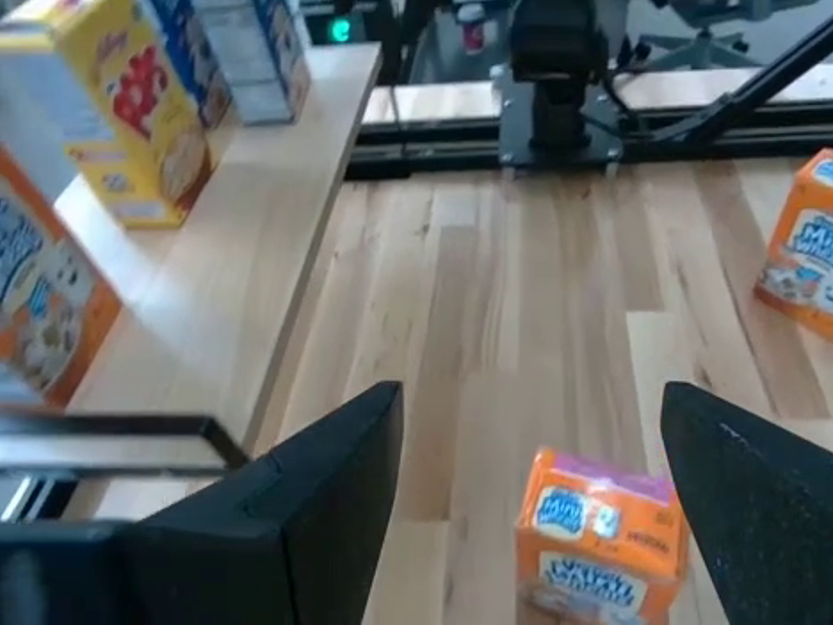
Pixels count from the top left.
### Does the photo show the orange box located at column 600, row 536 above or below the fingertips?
Below.

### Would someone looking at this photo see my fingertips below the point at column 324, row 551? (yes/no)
No.

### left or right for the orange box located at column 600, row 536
Right.

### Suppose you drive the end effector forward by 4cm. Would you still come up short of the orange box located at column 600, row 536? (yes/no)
Yes.

